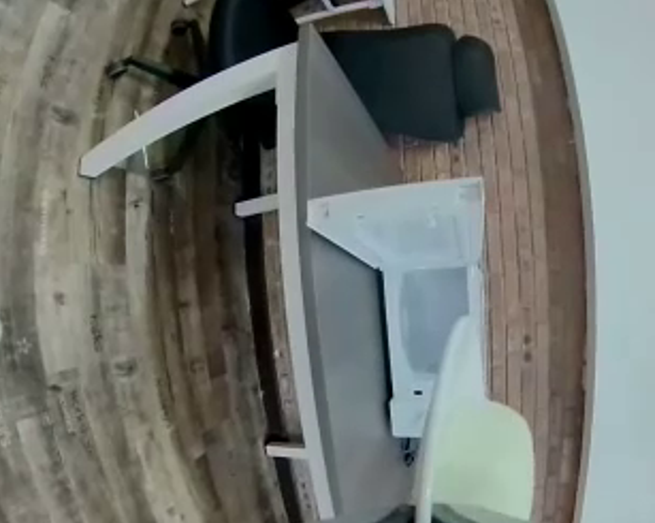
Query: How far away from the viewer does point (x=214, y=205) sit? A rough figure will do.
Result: About 144 centimeters.
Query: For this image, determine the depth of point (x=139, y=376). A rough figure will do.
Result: About 99 centimeters.
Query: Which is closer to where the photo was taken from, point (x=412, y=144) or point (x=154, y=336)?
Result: Point (x=154, y=336).
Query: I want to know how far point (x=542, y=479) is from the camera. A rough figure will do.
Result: About 92 centimeters.
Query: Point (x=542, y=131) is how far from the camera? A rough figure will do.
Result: About 112 centimeters.
